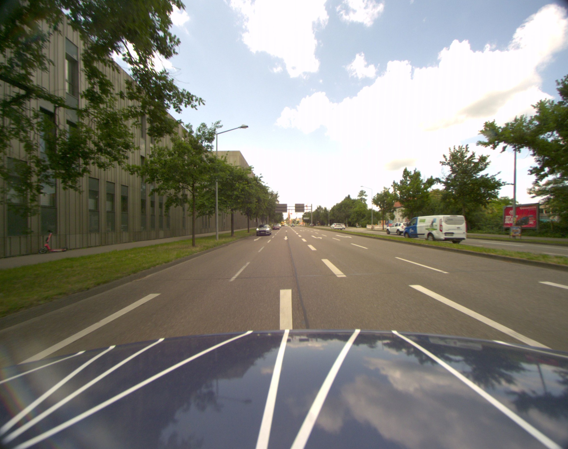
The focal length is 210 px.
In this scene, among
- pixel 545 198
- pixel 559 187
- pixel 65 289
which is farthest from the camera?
pixel 545 198

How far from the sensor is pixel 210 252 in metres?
12.4

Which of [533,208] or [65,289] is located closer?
[65,289]

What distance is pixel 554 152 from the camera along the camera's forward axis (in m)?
14.6

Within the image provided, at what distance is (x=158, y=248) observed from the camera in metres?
14.3

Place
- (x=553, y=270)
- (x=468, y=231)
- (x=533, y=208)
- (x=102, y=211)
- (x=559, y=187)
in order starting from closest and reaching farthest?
1. (x=553, y=270)
2. (x=468, y=231)
3. (x=102, y=211)
4. (x=559, y=187)
5. (x=533, y=208)

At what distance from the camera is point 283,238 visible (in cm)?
2240

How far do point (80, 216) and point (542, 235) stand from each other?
40.1 metres

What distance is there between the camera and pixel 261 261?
30.7 feet

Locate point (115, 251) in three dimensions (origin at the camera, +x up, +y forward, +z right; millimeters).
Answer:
(-1645, 13061, -10390)

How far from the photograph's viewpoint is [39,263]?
30.3 feet

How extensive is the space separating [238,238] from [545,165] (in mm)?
24868

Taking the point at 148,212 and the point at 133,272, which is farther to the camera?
the point at 148,212

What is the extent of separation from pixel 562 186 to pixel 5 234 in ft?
129

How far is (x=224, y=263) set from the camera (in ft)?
29.9

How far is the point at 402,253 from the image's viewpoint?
9.90 metres

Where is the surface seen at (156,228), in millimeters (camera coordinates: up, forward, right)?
(-427, 20711, -12480)

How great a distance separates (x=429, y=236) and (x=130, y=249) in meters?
20.3

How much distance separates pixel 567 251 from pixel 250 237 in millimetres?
24461

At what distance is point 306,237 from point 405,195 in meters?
22.0

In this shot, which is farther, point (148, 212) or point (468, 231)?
point (148, 212)

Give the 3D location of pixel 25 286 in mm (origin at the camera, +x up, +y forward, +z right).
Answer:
(-1711, 5862, -7119)

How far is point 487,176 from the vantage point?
20.1 metres
